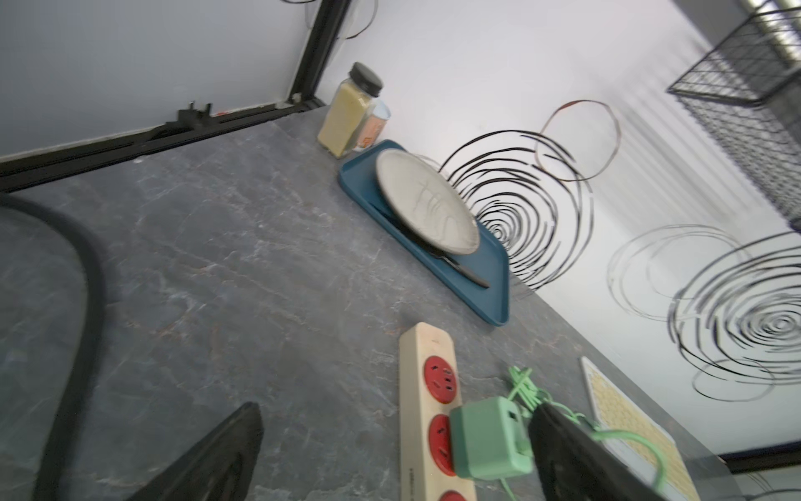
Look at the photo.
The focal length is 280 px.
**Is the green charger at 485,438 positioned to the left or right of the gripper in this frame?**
Relative to the end effector, the green charger at 485,438 falls on the right.

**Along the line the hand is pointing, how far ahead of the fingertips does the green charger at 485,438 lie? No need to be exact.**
Counting only the direction the gripper points, the green charger at 485,438 is ahead of the jaw tips by 0.05m.

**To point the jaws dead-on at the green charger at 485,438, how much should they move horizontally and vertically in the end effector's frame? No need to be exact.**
To center the green charger at 485,438 on the tool axis, the gripper moves 0.06m right and 0.10m down.

